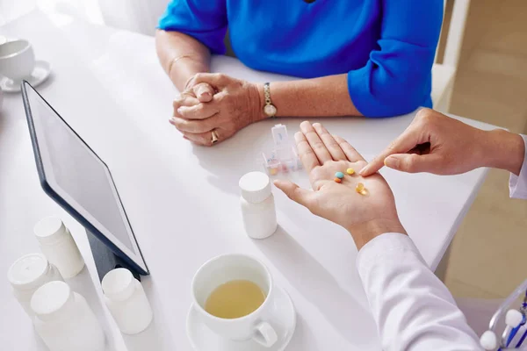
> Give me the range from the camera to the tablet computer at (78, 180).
72.1 cm
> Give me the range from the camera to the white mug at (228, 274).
71.9 cm
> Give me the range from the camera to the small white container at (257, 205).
77.3 cm
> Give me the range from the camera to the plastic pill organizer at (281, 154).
89.5 cm
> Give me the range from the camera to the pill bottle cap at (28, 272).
71.0 cm
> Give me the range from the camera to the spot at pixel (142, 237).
81.7 cm
